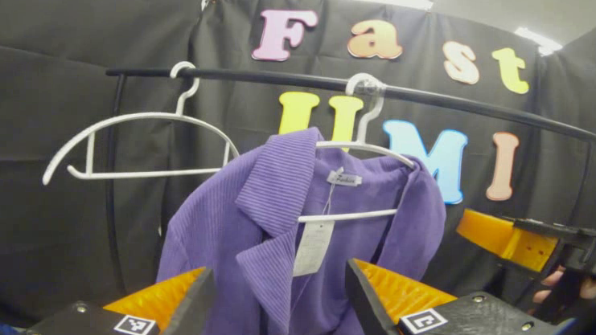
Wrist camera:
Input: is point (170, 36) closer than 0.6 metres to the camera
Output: No
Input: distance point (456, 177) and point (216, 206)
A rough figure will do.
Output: 0.84 metres
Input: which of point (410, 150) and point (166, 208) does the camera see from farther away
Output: Point (166, 208)
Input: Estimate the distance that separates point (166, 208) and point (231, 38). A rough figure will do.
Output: 0.97 metres
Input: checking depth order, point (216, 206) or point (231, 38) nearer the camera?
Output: Point (216, 206)
